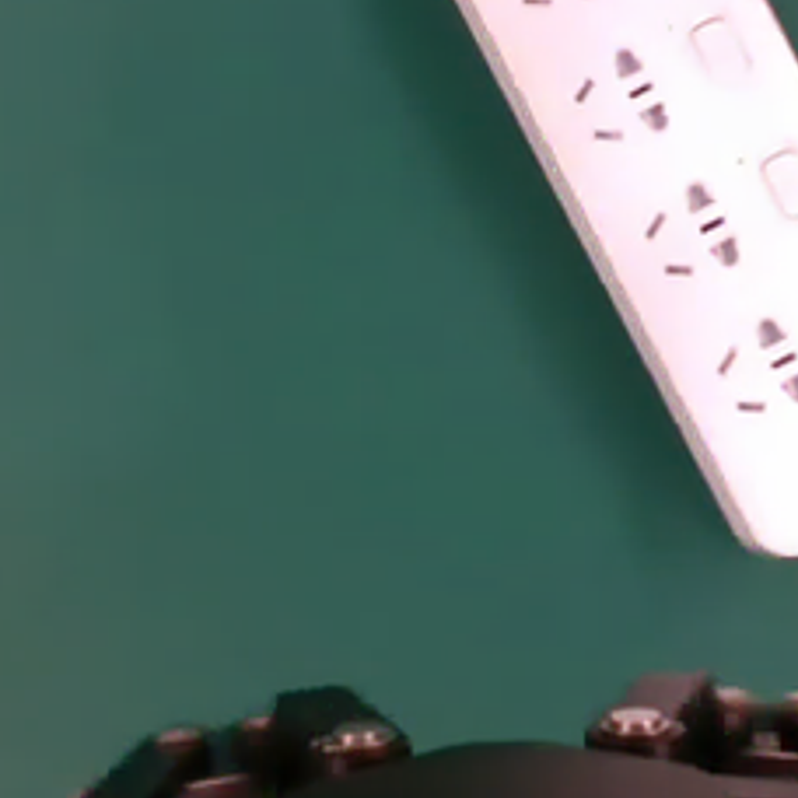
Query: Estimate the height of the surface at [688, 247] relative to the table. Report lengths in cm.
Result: Roughly 2.7 centimetres
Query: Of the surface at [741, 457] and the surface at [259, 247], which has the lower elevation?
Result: The surface at [259, 247]
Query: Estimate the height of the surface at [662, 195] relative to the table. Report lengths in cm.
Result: Roughly 2.7 centimetres
